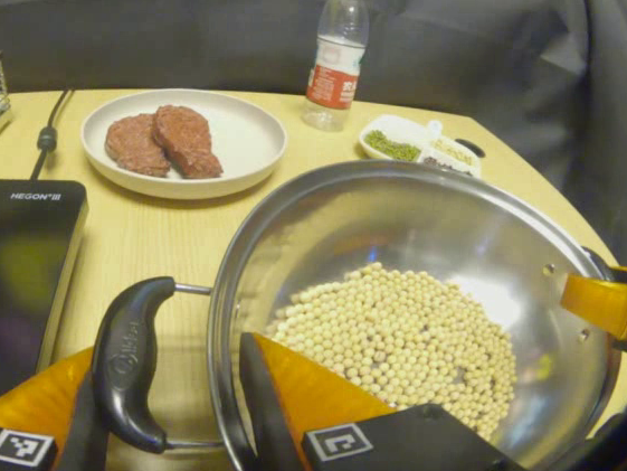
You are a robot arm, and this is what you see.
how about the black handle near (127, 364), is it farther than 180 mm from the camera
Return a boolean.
false

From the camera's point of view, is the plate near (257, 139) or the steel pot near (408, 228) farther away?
the plate

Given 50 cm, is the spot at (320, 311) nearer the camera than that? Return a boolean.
true

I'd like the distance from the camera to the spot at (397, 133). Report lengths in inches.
19 in

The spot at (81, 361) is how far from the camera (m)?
0.11 m

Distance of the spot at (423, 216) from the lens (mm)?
281 mm

